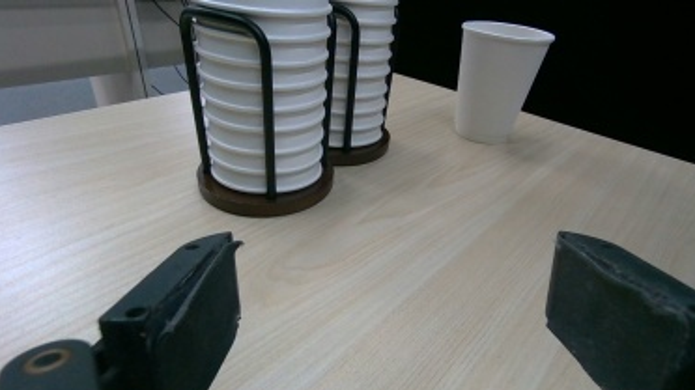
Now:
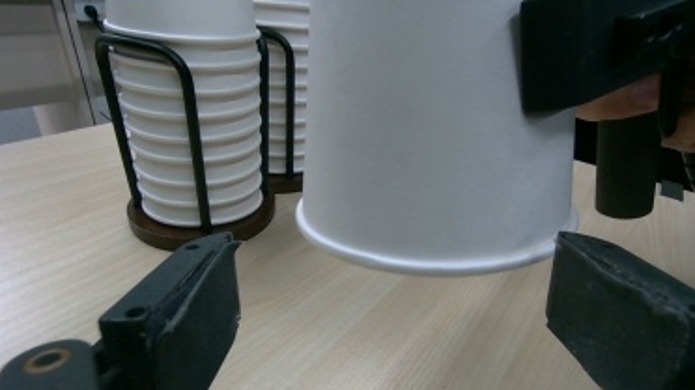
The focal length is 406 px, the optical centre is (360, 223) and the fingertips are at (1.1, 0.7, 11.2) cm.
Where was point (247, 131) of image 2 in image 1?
[314, 103]
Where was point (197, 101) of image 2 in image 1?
[273, 72]
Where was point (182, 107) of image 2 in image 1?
[258, 78]
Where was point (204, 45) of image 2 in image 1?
[282, 18]
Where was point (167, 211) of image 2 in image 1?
[235, 178]
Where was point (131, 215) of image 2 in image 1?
[201, 180]
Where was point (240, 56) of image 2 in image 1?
[313, 30]
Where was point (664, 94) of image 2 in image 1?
out of view
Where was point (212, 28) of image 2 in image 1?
[290, 2]
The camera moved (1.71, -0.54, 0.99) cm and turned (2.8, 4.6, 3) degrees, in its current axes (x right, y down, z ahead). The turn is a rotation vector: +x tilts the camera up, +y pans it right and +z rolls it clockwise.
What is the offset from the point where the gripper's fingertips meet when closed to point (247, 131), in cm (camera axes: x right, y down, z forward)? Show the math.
Same point in image 1: (314, 103)
Lens distortion: small
Without the rotation = (314, 103) rotated by (-2.8, -4.6, -3) degrees = (276, 126)
Shift in x = 276 - 247 = 29 px
Pixels from centre = 276 - 360 = -84 px
Depth = (focal length * move right - pixels from centre * move ahead) / shift = (406 * 1.71 - (-84) * 0.99) / 29 = (694.26 - (-83.16)) / 29 = 777.42 / 29 = 26.8 cm
Right of the camera = (x - centre x) * depth / focal length = (247 - 360) * 26.8 / 406 = -7.5 cm
Down from the camera = (y - centre y) * depth / focal length = (131 - 223) * 26.8 / 406 = -6.1 cm
Offset = (right, down, depth) - fingertips = (-7.5, -6.1, 26.8) - (1.1, 0.7, 11.2) = (-8.6, -6.8, 15.6) cm
If I closed now, would that point be between the fingertips? no
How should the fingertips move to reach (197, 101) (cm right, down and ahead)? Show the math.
Same point in image 1: (273, 72)
Lens distortion: small
Without the rotation = (273, 72) rotated by (-2.8, -4.6, -3) degrees = (233, 97)
Shift in x = 233 - 197 = 36 px
Pixels from centre = 233 - 360 = -127 px
Depth = (focal length * move right - pixels from centre * move ahead) / shift = (406 * 1.71 - (-127) * 0.99) / 36 = (694.26 - (-125.73)) / 36 = 819.99 / 36 = 22.8 cm
Right of the camera = (x - centre x) * depth / focal length = (197 - 360) * 22.8 / 406 = -9.2 cm
Down from the camera = (y - centre y) * depth / focal length = (101 - 223) * 22.8 / 406 = -6.9 cm
Offset = (right, down, depth) - fingertips = (-9.2, -6.9, 22.8) - (1.1, 0.7, 11.2) = (-10.3, -7.6, 11.6) cm
If I closed now, would that point be between the fingertips? no
